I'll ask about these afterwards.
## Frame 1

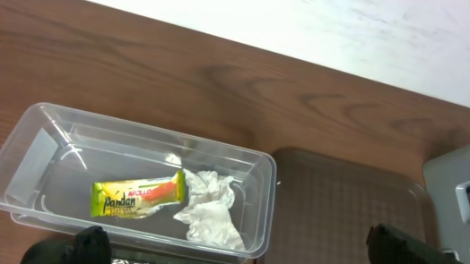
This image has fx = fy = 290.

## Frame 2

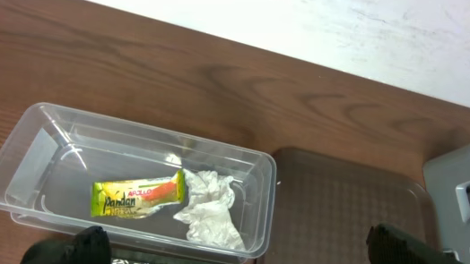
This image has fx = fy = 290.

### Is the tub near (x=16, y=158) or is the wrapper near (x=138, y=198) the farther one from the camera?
the wrapper

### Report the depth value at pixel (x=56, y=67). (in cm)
approximately 51.4 centimeters

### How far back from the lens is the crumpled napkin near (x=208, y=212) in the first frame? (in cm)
approximately 39.8 centimeters

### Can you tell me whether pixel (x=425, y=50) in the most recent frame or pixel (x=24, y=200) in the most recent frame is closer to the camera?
pixel (x=24, y=200) in the most recent frame

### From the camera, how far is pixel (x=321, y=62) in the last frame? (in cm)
approximately 62.8 centimeters

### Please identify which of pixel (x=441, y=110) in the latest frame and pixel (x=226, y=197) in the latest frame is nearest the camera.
pixel (x=226, y=197) in the latest frame

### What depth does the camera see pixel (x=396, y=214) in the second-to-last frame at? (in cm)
approximately 49.6 centimeters

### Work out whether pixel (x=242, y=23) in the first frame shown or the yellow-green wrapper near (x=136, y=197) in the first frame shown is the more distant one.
pixel (x=242, y=23) in the first frame shown

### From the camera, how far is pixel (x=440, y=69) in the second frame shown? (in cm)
approximately 58.7 centimeters

